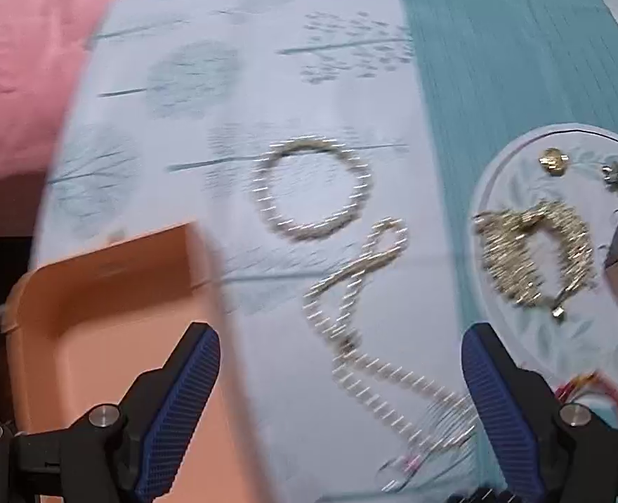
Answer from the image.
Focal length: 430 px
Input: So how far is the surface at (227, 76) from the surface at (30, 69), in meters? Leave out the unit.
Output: 0.480
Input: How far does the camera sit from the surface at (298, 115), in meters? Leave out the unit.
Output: 0.294
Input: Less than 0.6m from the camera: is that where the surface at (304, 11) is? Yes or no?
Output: Yes.
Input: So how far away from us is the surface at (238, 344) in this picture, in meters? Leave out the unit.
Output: 0.244
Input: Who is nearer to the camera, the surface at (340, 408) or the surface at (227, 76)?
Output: surface at (340, 408)
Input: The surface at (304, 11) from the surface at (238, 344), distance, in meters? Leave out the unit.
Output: 0.279
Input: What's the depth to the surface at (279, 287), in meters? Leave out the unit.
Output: 0.254
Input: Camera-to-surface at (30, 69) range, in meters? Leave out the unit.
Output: 0.548
